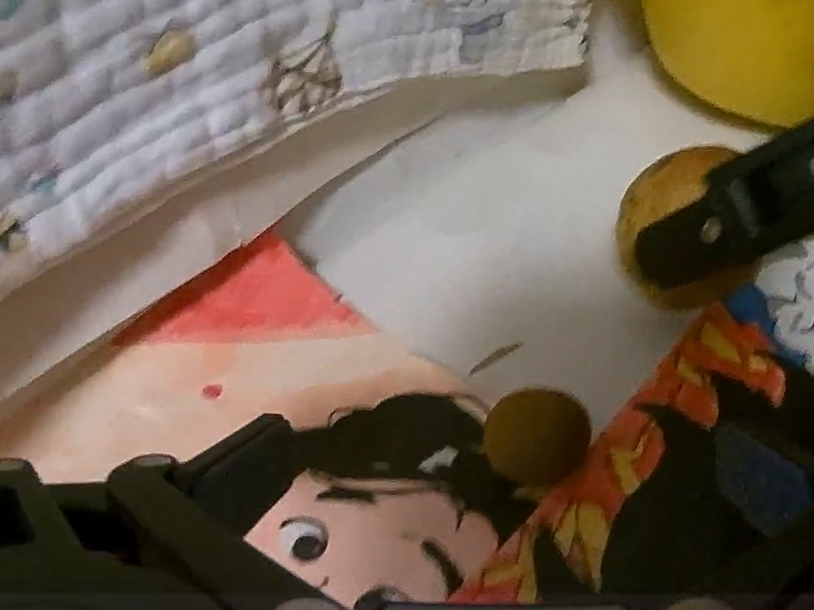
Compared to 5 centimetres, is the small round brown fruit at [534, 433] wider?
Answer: No.
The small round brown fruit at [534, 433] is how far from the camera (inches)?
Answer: Approximately 6.9 inches.
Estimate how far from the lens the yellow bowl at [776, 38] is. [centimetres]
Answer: Approximately 25.6 centimetres.
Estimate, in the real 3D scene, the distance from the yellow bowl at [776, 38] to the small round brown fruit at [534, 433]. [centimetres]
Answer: Approximately 19.4 centimetres.
